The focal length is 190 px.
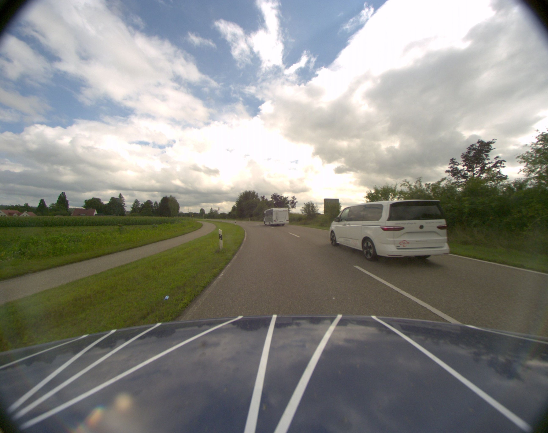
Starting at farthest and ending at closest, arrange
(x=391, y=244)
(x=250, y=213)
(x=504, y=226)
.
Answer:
(x=250, y=213) → (x=504, y=226) → (x=391, y=244)

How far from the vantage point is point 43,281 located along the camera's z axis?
5837 millimetres

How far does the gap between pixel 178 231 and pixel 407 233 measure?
73.8ft

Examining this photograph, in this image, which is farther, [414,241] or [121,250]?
[121,250]

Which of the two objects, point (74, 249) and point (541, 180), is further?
point (74, 249)

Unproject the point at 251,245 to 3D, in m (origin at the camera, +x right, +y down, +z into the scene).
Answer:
(-1.38, 1.56, 11.16)

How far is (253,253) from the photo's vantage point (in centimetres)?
893

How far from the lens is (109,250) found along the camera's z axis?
1080 cm

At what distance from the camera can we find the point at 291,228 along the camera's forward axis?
2320 cm

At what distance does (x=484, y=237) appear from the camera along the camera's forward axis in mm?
4060

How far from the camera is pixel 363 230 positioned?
20.6 feet

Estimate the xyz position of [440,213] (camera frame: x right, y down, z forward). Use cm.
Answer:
(346, -11, 403)

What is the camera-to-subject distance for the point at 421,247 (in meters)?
4.08

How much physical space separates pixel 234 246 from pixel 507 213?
1289 centimetres

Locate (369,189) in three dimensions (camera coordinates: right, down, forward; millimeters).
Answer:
(8323, -2533, 16897)

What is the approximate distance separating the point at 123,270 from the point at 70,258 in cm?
466

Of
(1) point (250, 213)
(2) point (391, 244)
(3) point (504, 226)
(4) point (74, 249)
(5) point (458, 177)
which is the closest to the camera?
(2) point (391, 244)

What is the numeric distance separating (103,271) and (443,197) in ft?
52.3

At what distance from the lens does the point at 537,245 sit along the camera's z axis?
630 cm

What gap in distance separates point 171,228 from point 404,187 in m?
24.8

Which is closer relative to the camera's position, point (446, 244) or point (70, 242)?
point (446, 244)

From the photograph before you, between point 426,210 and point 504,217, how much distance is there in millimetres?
8853

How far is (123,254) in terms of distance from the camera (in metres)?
10.1
